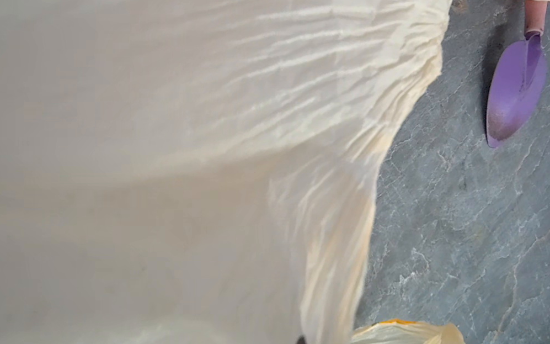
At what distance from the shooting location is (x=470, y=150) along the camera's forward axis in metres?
0.349

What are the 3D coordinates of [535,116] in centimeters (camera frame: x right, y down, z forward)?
(29.3, -5.9, 38.7)

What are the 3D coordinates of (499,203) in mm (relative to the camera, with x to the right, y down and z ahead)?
(237, 30, 371)

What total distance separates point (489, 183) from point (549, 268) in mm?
146

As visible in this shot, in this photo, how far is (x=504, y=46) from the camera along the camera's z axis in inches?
14.22

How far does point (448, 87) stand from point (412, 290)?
178 mm

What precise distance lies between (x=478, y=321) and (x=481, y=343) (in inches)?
0.92

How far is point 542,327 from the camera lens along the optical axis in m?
0.412

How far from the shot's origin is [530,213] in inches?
15.44

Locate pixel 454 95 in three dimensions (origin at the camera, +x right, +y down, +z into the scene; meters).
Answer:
(0.172, -0.069, 0.336)

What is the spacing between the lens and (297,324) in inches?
8.58

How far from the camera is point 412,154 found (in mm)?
321

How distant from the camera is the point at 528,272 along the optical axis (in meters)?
0.397

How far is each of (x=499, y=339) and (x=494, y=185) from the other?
15.3cm

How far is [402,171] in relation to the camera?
318 millimetres

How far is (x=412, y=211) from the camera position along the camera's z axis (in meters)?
0.325
